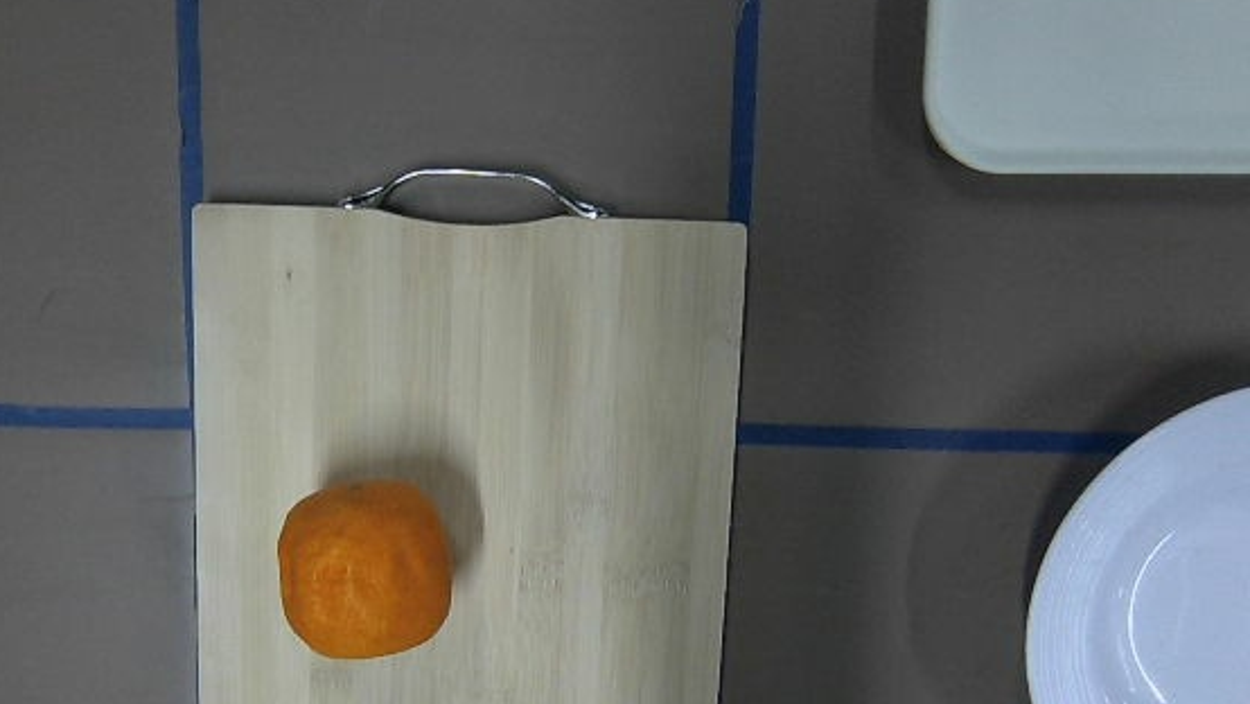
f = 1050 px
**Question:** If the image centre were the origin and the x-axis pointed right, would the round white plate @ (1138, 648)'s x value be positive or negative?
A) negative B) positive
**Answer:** B)

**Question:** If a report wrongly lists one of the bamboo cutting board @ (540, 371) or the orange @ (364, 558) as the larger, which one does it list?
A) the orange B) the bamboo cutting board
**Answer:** A)

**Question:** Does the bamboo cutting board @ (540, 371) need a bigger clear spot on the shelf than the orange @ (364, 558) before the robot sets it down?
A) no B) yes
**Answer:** B)

